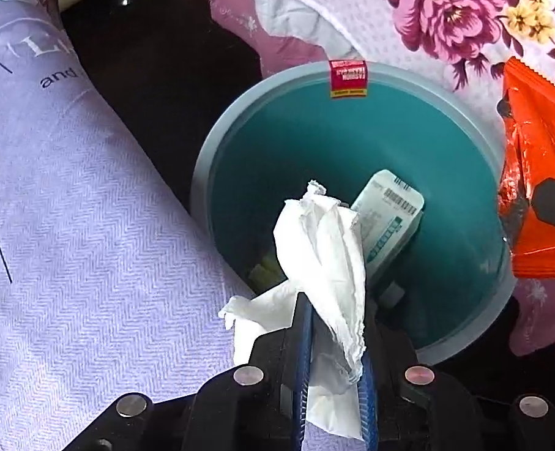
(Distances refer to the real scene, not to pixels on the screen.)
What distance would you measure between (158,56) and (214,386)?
1012mm

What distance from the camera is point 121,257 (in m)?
0.164

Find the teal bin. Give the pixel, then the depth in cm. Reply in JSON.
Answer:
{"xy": [278, 132], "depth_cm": 31.0}

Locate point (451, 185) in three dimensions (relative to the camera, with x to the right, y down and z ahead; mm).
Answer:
(158, -36, 315)

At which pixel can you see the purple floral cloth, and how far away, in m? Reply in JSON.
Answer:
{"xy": [52, 242], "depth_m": 0.168}

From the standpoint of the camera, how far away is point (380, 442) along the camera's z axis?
0.064m

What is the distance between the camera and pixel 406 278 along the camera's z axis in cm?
41.4

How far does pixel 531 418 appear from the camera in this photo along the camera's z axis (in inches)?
2.20

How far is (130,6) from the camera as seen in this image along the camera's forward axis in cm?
96.9

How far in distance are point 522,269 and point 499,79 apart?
9.23 inches

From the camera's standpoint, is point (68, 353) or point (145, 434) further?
point (68, 353)

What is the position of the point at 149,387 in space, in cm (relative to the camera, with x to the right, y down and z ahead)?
(-5.6, 6.9, 14.5)

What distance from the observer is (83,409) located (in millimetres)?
139

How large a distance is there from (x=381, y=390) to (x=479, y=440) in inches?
1.00

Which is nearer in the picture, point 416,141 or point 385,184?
point 416,141

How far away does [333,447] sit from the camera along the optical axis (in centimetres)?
13.6

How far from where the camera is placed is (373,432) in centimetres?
6.9

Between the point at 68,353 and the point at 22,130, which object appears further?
the point at 22,130

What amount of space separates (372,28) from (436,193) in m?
0.189
